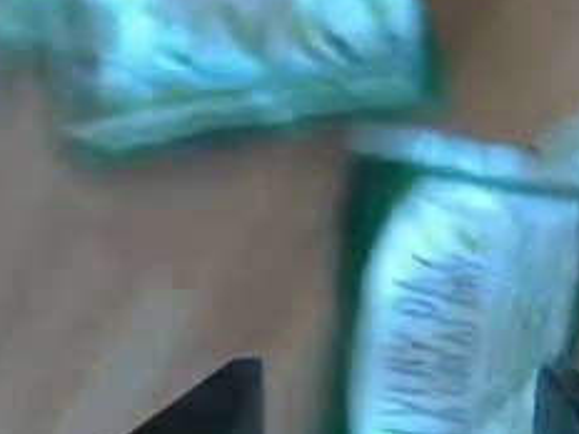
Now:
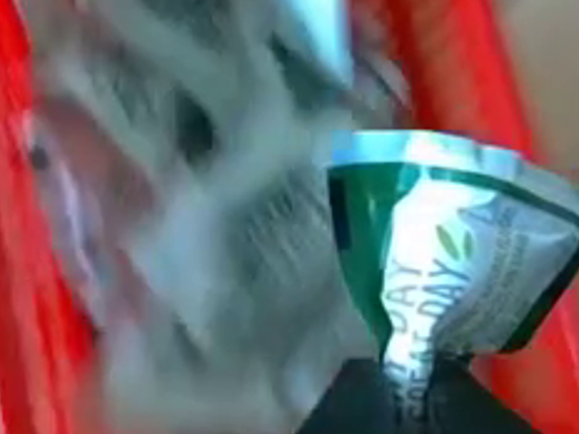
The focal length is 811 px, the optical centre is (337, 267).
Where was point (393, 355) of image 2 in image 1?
moved
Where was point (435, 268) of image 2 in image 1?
moved
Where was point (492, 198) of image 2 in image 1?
moved
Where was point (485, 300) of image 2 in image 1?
moved
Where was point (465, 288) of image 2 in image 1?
moved
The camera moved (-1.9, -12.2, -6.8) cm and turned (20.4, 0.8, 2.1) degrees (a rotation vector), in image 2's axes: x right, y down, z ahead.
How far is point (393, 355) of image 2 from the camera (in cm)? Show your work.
Same point in image 1: it moved, so can't triangulate
Depth by eye ≈ 10.9 cm
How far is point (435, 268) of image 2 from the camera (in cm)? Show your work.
Same point in image 1: it moved, so can't triangulate
Depth by eye ≈ 10.9 cm
